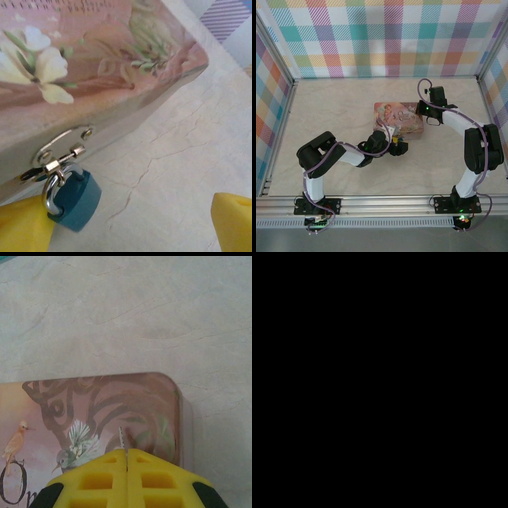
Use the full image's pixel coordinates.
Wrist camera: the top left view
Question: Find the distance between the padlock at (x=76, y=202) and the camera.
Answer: about 8.4 cm

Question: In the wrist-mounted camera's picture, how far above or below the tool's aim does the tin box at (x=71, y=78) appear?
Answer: up: 5.7 cm

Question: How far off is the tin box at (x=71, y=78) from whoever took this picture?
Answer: about 6.6 cm

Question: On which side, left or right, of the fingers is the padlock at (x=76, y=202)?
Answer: left

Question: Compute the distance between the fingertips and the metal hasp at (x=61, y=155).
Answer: about 4.1 cm

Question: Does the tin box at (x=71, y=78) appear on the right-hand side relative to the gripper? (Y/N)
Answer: N

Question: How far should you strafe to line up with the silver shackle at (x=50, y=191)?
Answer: left: 3.1 cm

